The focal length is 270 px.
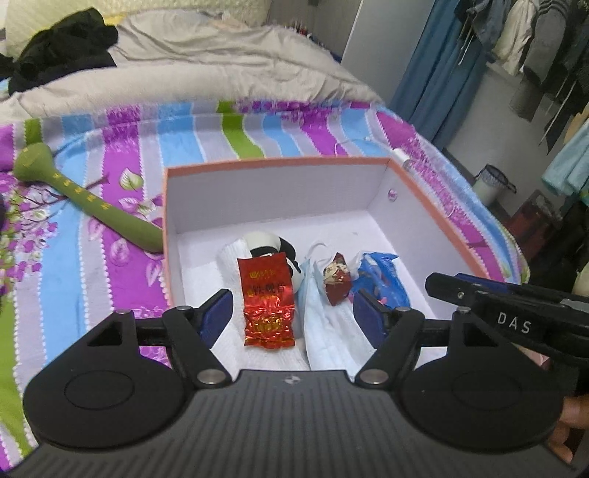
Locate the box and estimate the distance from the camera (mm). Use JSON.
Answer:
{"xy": [279, 165], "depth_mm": 353}

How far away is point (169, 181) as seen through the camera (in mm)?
300

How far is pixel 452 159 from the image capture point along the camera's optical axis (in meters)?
2.036

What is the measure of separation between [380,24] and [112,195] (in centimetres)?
199.5

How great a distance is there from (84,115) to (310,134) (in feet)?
1.738

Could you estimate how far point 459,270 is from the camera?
0.316m

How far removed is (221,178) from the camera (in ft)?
1.088

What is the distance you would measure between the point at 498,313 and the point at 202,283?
315mm

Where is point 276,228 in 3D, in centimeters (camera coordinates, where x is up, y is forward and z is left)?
(0.4, 41.7, 2.7)

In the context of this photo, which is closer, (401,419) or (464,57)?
(401,419)

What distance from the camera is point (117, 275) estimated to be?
1.017ft

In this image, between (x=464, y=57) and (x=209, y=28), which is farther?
(x=464, y=57)

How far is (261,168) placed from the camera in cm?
34.5

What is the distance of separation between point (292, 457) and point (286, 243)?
332mm

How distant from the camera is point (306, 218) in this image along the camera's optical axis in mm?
444

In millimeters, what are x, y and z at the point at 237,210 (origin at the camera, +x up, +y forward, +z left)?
(28, 383, 80)

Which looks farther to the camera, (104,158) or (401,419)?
(104,158)

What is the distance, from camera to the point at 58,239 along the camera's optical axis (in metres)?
0.309
